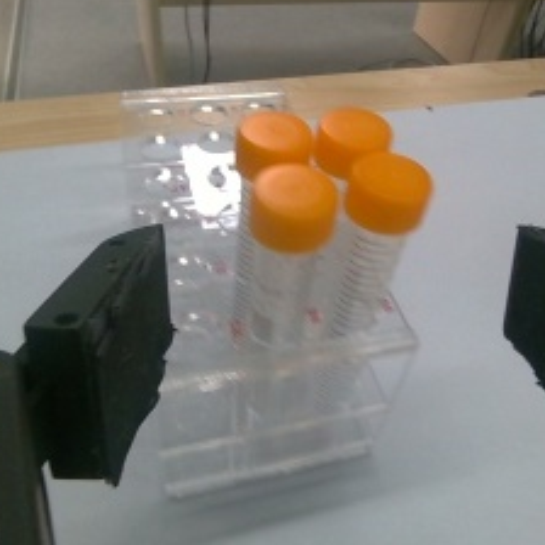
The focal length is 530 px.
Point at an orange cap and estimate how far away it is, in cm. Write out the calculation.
Position in the image: (293, 203)
Edges: (251, 208), (334, 208)
Size in the image = 334 − 251 = 83 px
True size ≈ 1.9 cm
Distance from the camera = focal length × true size ÷ size in the image = 530 × 1.9 ÷ 83 = 12.1 cm
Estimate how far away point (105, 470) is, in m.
0.072
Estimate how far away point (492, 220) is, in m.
0.312
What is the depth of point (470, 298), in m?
0.266
